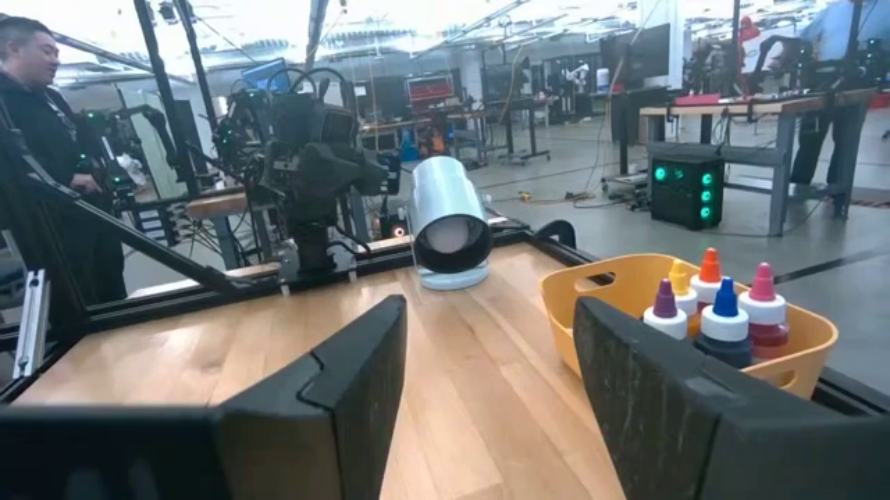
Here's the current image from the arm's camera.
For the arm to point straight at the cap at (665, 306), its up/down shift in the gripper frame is 9 centimeters down.
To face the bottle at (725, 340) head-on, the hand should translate 17 centimeters to the right and 11 centimeters down.
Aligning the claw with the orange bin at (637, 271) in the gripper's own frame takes 19 centimeters to the right and 13 centimeters down.
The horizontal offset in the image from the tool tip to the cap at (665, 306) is 14 centimeters to the right.
